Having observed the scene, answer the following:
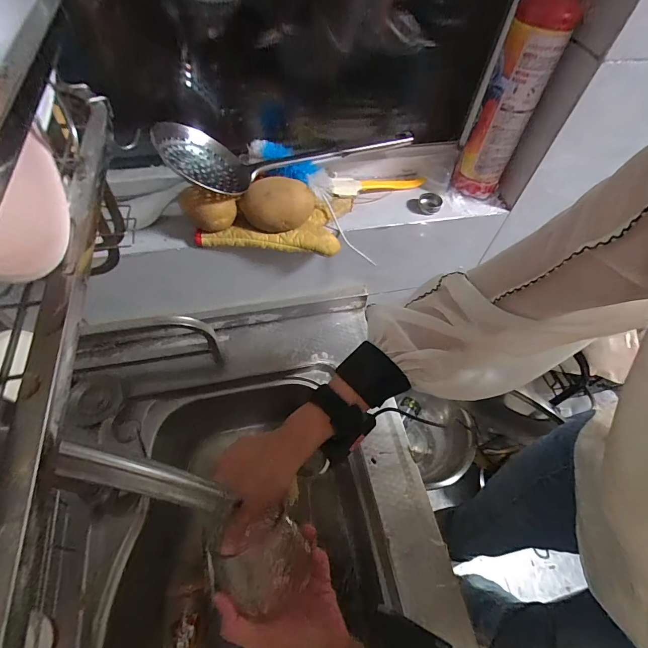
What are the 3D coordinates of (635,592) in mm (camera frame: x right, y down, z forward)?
(270, 233, 314)

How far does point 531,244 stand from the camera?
0.988 ft

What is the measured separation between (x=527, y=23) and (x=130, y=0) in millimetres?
489

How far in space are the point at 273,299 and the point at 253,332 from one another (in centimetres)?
7.3

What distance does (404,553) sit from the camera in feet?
1.657

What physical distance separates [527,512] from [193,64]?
884 mm

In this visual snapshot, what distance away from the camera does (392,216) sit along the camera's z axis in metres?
0.573

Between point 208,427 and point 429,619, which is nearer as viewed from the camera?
point 429,619

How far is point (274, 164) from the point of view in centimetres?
50.4

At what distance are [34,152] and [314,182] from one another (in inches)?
15.22

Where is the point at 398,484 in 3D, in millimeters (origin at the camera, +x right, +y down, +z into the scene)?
(112, 240, 541)

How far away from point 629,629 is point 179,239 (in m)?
0.672

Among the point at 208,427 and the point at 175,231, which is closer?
the point at 175,231

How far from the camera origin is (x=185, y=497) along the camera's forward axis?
0.855 feet

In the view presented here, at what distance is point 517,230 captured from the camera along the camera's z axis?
0.621 meters

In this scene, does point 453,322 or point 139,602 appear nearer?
point 453,322

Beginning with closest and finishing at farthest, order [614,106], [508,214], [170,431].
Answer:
[614,106] → [508,214] → [170,431]

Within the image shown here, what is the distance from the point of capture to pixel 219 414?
2.390ft

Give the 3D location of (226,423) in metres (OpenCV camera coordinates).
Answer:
(-0.197, 0.201, 0.731)

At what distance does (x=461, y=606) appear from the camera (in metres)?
0.475

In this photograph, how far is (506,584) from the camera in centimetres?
114.9

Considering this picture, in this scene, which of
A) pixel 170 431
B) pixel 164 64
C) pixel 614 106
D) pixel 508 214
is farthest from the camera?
pixel 170 431

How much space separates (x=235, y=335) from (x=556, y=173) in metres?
0.574
